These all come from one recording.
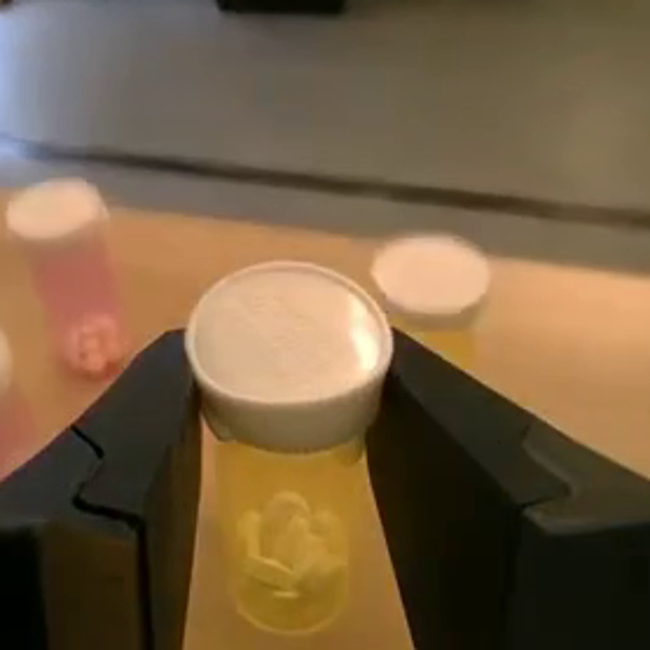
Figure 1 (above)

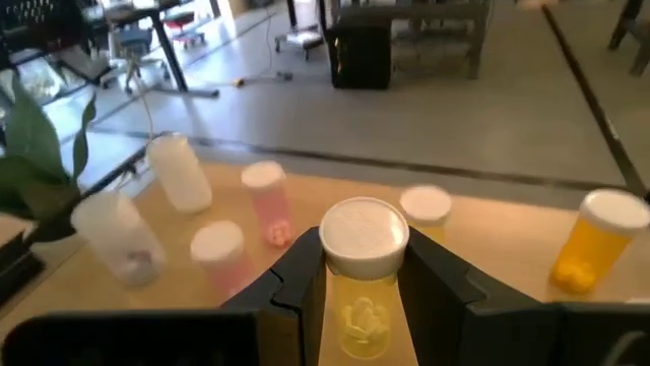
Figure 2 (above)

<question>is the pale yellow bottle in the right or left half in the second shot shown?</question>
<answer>Right.</answer>
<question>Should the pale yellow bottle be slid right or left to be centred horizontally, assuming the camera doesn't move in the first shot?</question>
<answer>Left.</answer>
